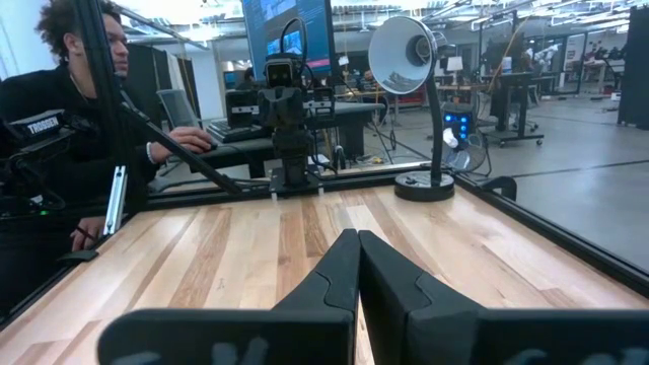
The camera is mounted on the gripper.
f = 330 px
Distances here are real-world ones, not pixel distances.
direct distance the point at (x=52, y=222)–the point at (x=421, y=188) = 81.0 centimetres.
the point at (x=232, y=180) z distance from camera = 76.5 centimetres.
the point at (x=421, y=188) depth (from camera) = 66.8 centimetres.
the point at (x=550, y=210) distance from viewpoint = 248.4 centimetres.
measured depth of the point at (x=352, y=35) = 425.8 centimetres.
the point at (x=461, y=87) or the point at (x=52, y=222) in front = The point at (x=52, y=222).
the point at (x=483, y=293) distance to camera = 38.3 centimetres.
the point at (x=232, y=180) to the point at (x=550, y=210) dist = 259.0 centimetres.
